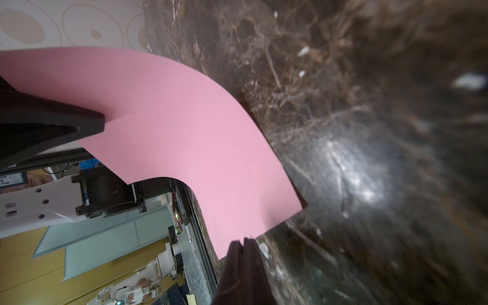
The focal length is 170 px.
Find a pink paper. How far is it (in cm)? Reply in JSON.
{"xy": [180, 131], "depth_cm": 14.2}
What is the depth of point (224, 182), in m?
0.14
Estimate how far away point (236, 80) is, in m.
0.10
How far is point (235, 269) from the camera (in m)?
0.07
